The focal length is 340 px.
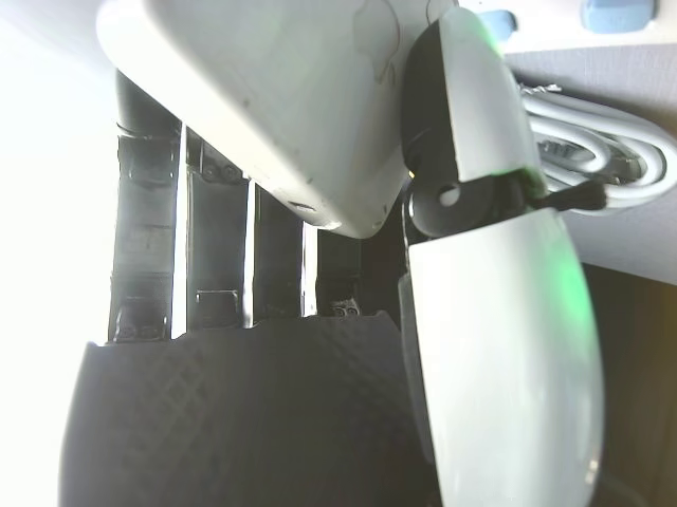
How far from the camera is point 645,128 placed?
17.0 centimetres

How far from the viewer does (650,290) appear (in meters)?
0.464

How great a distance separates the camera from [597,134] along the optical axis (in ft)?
0.591

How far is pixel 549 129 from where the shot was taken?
183mm

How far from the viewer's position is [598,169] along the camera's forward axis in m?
0.197

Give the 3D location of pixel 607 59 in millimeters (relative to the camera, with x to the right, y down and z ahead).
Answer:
(133, -106, 158)

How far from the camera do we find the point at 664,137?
0.556 ft

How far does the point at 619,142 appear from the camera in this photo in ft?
0.593

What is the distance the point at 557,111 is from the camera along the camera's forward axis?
0.179 metres

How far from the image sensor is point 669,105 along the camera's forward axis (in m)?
0.169

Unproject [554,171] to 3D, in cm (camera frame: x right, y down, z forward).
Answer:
(13.4, -6.3, 20.5)
